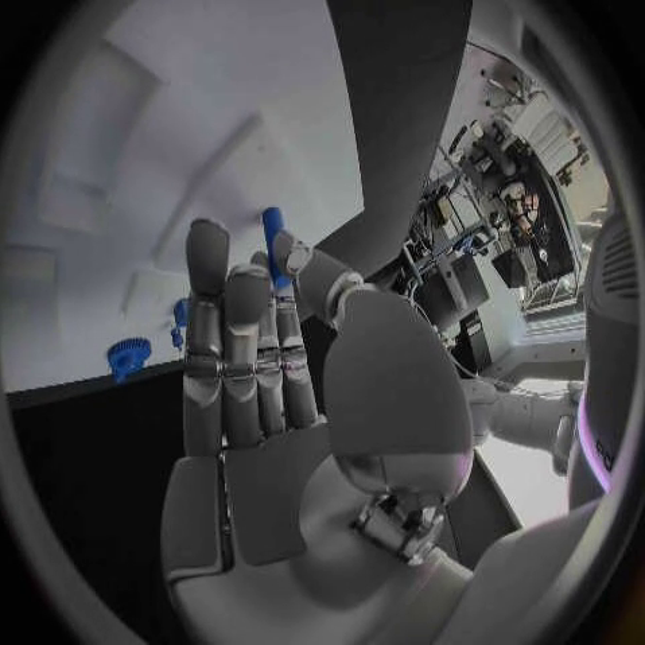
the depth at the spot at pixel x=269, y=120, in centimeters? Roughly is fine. about 7 cm
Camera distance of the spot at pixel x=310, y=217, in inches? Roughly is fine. about 7 in
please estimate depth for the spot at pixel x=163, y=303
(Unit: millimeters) about 138 mm
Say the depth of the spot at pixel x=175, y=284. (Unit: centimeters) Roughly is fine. about 13 cm
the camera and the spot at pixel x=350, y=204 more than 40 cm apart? no
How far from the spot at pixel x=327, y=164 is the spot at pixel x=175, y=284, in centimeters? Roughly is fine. about 15 cm
